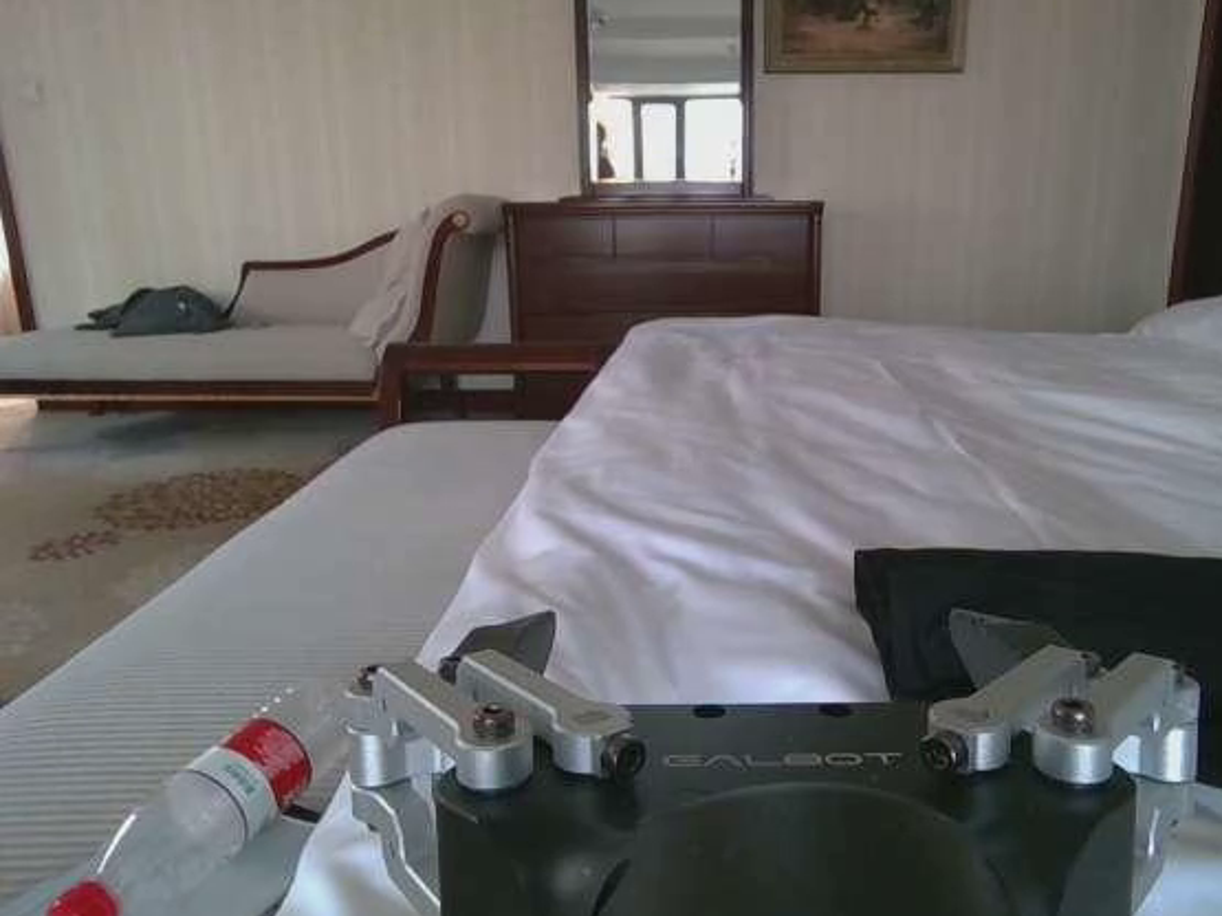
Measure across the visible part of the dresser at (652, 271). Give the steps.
Actual span ≈ 113.4 cm
Endpoints: (509, 271), (817, 271)
Span in the image = 817 − 509 = 308 px
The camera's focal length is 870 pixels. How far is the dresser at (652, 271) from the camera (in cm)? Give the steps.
Distance from the camera = focal length × actual span / span in the image = 870 × 113.4 / 308 = 320.3 cm
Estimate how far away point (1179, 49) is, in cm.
347.5
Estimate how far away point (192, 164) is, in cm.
352.6
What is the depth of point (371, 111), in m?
3.488
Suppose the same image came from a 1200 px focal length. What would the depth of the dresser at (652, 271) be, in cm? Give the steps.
Distance from the camera = focal length × actual span / span in the image = 1200 × 113.4 / 308 = 441.8 cm
